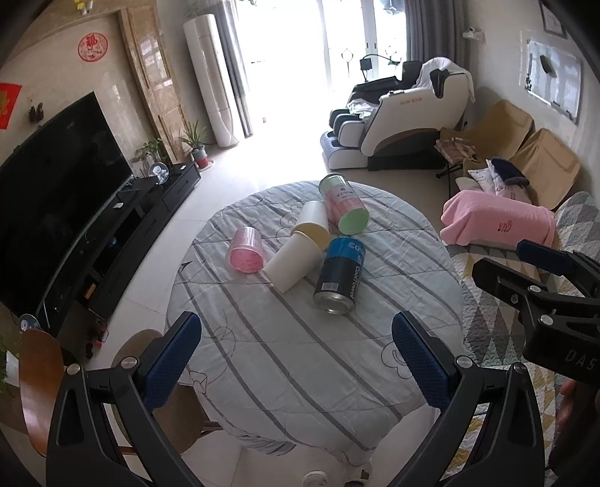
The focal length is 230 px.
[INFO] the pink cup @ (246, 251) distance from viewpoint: 15.5 in
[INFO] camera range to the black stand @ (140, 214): 56.8 in
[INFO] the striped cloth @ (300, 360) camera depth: 12.2 in
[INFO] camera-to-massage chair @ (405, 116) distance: 54.3 in
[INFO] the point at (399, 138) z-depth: 60.7 in
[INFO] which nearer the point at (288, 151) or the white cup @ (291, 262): the white cup @ (291, 262)
